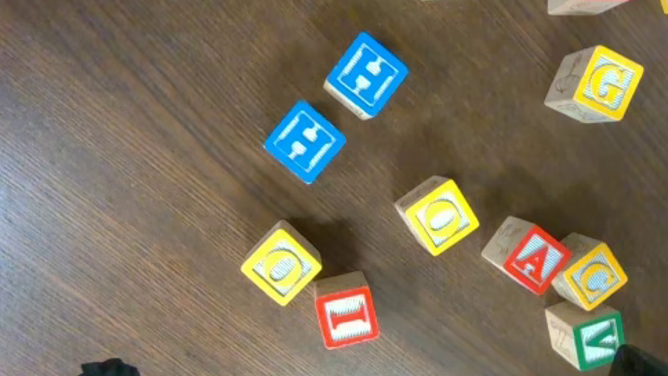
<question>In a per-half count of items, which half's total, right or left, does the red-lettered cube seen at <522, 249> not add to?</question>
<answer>left</answer>
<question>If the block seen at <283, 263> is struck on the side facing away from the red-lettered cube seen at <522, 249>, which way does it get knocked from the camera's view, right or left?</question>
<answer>right</answer>
